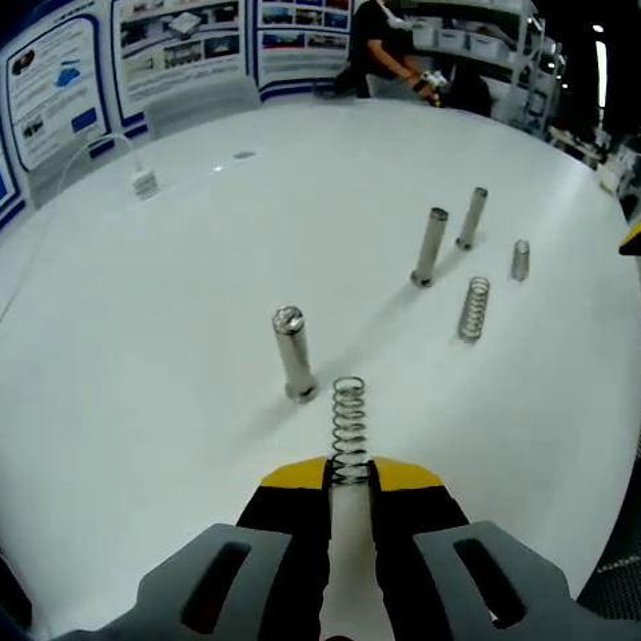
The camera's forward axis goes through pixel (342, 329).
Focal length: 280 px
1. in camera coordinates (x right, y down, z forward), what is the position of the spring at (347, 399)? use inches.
(0.1, 1.5, 5.7)
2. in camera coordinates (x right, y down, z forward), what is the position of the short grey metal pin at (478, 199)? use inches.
(4.2, -4.0, 7.5)
